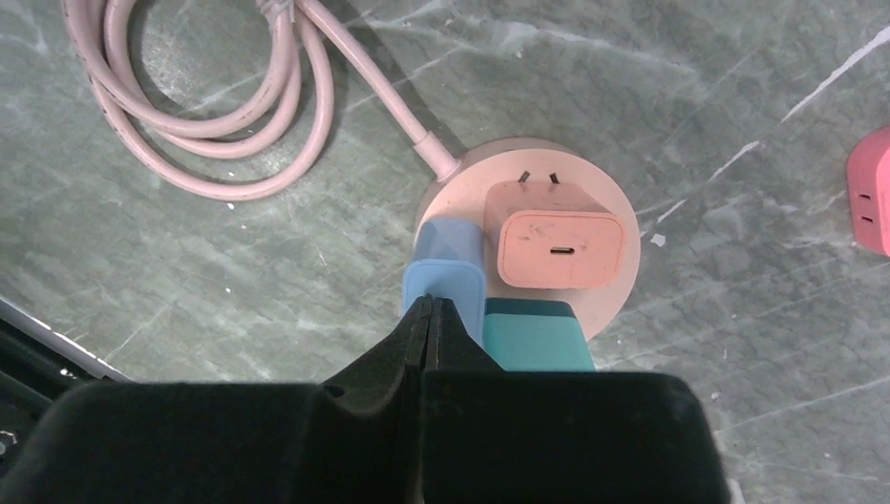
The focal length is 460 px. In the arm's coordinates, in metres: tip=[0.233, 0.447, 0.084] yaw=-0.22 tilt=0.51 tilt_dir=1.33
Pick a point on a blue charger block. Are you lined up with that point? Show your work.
Blue charger block: pixel (446, 268)
Where the gripper would land: (440, 231)
Gap right in the image ≈ 0.003 m
Gap up in the image ≈ 0.013 m, after correcting for the viewing angle (in raw pixels, the point is below the landing spot)
Image right, in the arm's axes = (cos(yaw), sin(yaw)) = (cos(-0.22), sin(-0.22)) = (0.976, -0.218)
Image up, in the arm's axes = (-sin(yaw), cos(yaw)) = (0.218, 0.976)
Move = gap right × image right + gap up × image up = 0.003 × (0.976, -0.218) + 0.013 × (0.218, 0.976) = (0.006, 0.012) m
Target = tip + move = (0.233, 0.447) + (0.006, 0.012) = (0.239, 0.459) m
Distance to move = √(0.006² + 0.012²) = 0.013 m
Lined up (within 0.02 m)? 0.013 < 0.02, so yes
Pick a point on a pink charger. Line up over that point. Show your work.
Pink charger: pixel (869, 158)
Where the gripper would land: (440, 231)
Gap right in the image ≈ 0.198 m
Gap up in the image ≈ 0.037 m
Image right, in the arm's axes = (cos(yaw), sin(yaw)) = (cos(-0.22), sin(-0.22)) = (0.976, -0.218)
Image up, in the arm's axes = (-sin(yaw), cos(yaw)) = (0.218, 0.976)
Move = gap right × image right + gap up × image up = 0.198 × (0.976, -0.218) + 0.037 × (0.218, 0.976) = (0.201, -0.007) m
Target = tip + move = (0.233, 0.447) + (0.201, -0.007) = (0.434, 0.440) m
Distance to move = √(0.201² + (-0.007)²) = 0.201 m
Lined up to begin with (within 0.02 m)? 0.201 ≥ 0.02, so no
